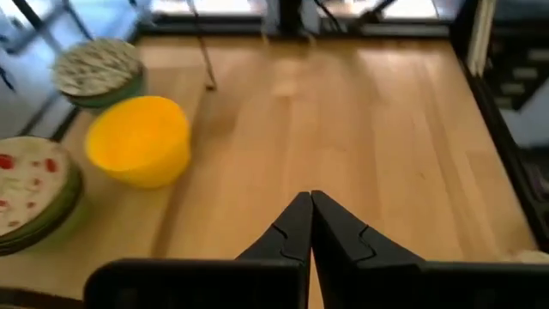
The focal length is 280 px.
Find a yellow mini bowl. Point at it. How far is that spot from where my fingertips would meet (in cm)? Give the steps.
Where the fingertips would meet: at (302, 205), depth ≈ 11.0 cm
Yellow mini bowl: at (138, 138), depth ≈ 37.3 cm
Ahead = object depth - fingertip depth = 37.3 - 11.0 = 26.3 cm
Right of the fingertips ≈ -19.7 cm
Down from the fingertips ≈ -4.4 cm
Distance = √(ahead² + right² + down²) = √(26.3² + (-19.7)² + (-4.4)²) = 33.2 cm
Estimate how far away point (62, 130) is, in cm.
48.7
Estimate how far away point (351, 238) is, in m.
0.07
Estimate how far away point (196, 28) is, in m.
0.67
